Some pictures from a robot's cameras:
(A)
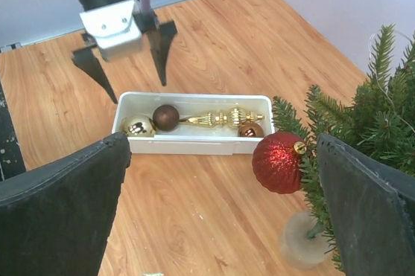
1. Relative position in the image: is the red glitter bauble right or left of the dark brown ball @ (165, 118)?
right
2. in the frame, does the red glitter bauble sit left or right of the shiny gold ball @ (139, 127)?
right
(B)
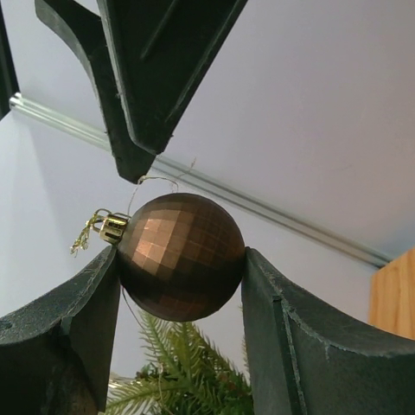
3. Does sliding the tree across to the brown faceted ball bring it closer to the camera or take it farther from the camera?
closer
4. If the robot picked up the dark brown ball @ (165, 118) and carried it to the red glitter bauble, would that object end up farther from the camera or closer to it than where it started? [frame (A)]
closer
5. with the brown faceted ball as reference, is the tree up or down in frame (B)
down
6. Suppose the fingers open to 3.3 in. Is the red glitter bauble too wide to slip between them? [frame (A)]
no
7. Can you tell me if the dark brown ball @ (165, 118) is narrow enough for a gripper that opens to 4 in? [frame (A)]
yes
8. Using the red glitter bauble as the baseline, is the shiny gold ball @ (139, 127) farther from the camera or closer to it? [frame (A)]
farther
